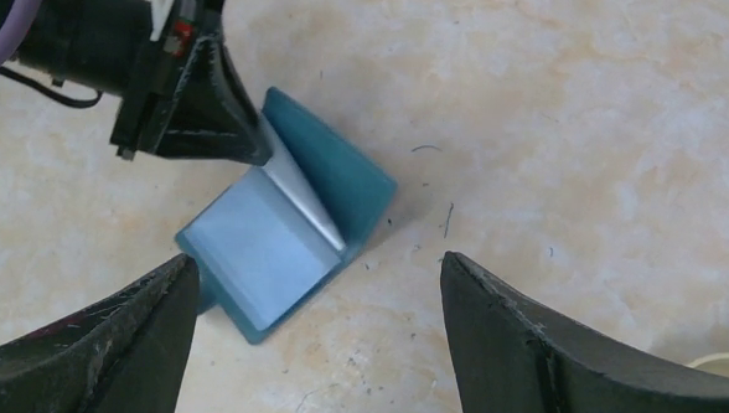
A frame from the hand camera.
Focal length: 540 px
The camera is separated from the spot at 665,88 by 37 centimeters.
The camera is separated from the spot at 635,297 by 33 centimeters.
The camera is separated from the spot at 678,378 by 7 centimeters.
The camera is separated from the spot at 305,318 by 35 centimeters.
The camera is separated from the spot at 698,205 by 34 centimeters.
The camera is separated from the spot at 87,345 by 8 centimeters.
